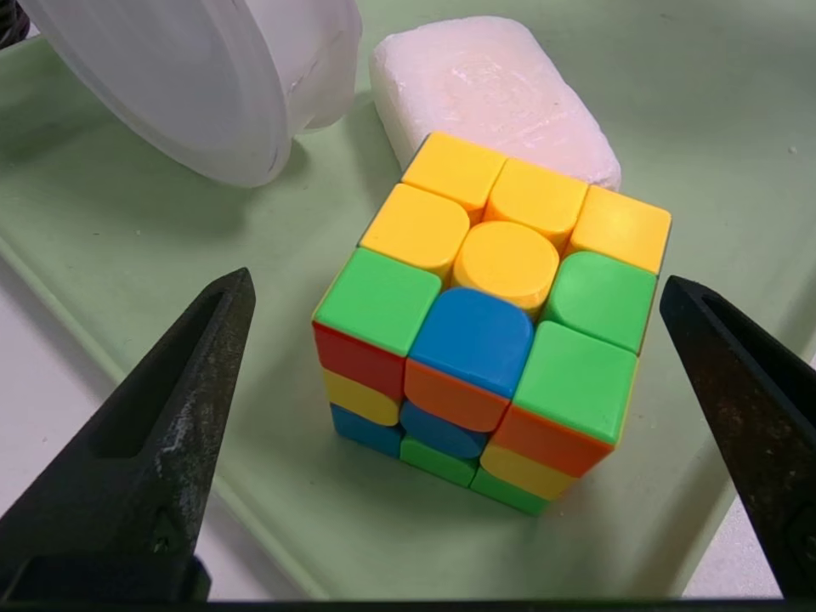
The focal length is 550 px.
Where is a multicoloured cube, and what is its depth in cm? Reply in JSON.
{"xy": [480, 317], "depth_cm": 9.6}
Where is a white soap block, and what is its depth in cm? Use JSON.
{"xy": [466, 79], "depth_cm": 17.7}
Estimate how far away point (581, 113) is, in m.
0.171
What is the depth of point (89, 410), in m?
0.144
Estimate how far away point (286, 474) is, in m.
0.136
